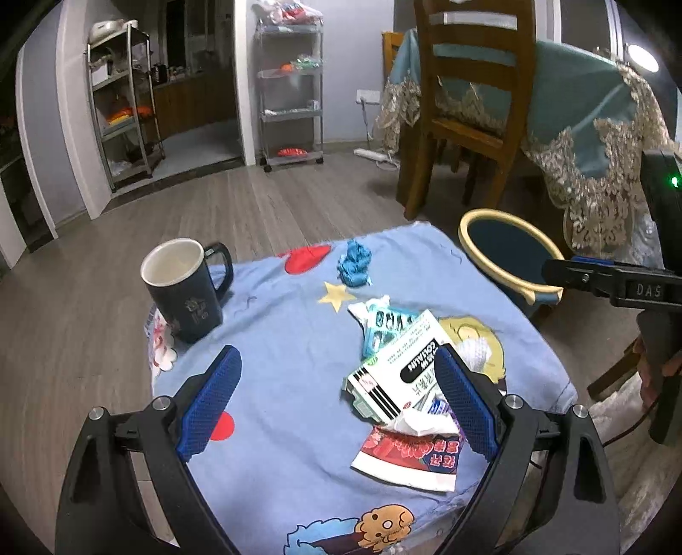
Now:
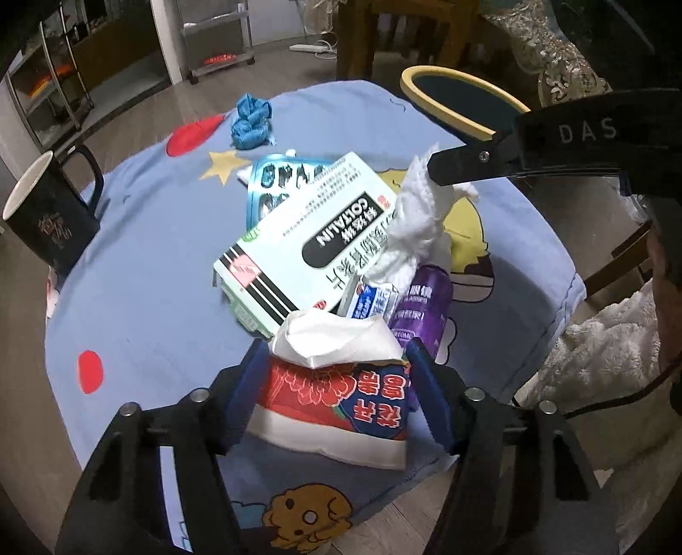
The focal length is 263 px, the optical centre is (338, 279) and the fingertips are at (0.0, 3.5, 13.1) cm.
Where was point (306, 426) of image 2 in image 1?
[402, 469]
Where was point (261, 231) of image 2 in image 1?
[377, 359]
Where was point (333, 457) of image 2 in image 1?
[414, 486]
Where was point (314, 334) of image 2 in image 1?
[419, 419]
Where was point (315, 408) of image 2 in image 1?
[409, 459]
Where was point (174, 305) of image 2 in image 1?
[304, 395]
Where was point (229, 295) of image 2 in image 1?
[356, 396]
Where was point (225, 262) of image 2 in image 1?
[356, 377]
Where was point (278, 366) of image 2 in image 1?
[391, 437]
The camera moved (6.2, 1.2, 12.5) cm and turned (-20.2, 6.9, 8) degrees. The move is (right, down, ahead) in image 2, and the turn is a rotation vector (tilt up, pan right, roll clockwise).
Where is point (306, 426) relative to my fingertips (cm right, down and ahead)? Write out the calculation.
In image 1: (402, 469)
Lens distortion: too large to triangulate
Depth ≈ 11.4 cm
Right of the camera ≈ -1.6 cm
Down from the camera ≈ 7.2 cm
From the fingertips = (right, down, depth) − fingertips = (-1.6, 7.2, 11.4) − (0.0, 3.5, 13.1) = (-1.6, 3.7, -1.7) cm
Is that point where the fingertips would close? no
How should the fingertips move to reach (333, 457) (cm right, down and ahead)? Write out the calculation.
In image 1: (414, 486)
Lens distortion: too large to triangulate
Depth ≈ 11.1 cm
Right of the camera ≈ -0.2 cm
Down from the camera ≈ 8.9 cm
From the fingertips = (right, down, depth) − fingertips = (-0.2, 8.9, 11.1) − (0.0, 3.5, 13.1) = (-0.2, 5.4, -2.0) cm
Is that point where the fingertips would close? no
